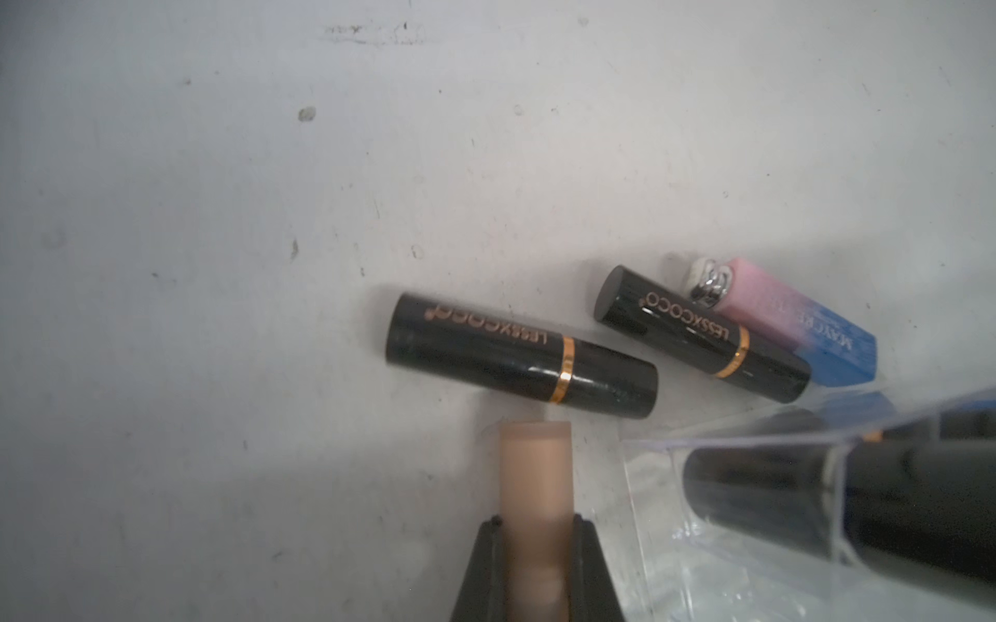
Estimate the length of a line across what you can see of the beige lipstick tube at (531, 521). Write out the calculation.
Actual size ~ 1.8 cm
Edges: (502, 521), (572, 521)
Apparent size = 572 - 502 = 70 px
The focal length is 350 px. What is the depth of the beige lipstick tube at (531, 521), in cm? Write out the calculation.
Distance from the camera = focal length * actual size / apparent size = 350 * 1.8 / 70 = 9.0 cm
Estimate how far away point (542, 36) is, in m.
0.15
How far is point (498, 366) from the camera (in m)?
0.10
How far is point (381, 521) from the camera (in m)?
0.10
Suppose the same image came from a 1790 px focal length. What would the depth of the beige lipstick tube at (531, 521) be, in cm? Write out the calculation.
Distance from the camera = focal length * actual size / apparent size = 1790 * 1.8 / 70 = 46.0 cm
